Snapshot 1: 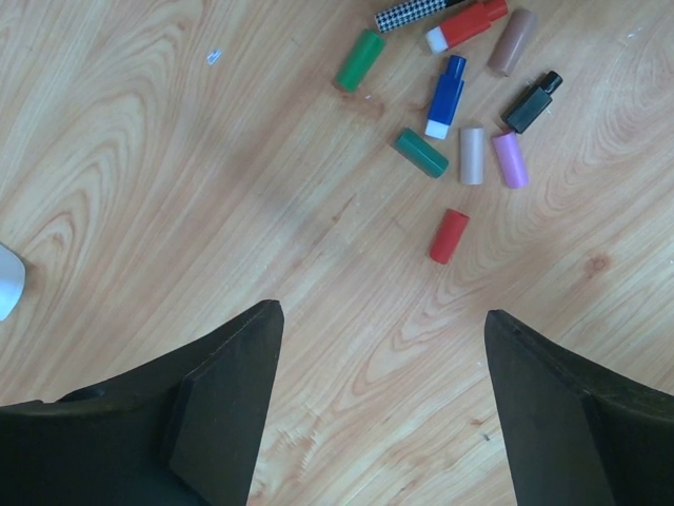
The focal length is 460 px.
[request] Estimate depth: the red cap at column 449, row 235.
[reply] 0.254 metres.
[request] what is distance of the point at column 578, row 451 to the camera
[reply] 0.073 metres.
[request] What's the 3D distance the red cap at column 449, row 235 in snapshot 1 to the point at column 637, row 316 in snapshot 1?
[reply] 0.133 metres.
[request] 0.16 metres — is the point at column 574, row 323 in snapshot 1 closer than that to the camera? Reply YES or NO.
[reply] NO.
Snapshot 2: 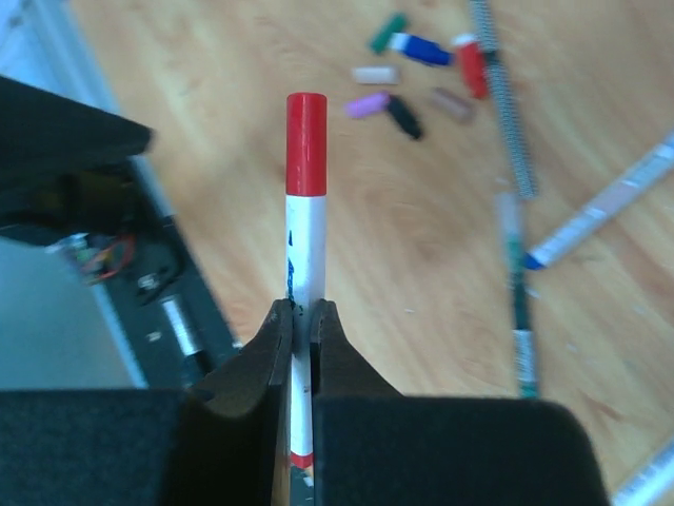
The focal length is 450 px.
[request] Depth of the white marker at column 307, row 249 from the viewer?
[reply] 0.138 metres.
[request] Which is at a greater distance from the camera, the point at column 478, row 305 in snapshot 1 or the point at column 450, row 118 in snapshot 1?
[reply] The point at column 478, row 305 in snapshot 1.
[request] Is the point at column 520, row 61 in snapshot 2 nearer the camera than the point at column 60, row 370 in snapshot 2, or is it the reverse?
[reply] The point at column 520, row 61 in snapshot 2.
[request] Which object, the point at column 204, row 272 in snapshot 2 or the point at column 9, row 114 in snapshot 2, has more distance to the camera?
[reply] The point at column 204, row 272 in snapshot 2.
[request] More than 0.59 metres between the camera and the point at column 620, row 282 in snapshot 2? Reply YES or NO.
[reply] NO.
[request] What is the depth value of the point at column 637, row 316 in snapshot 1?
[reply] 0.264 metres.
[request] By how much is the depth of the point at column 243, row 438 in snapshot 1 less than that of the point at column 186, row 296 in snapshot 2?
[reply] 0.288 metres.
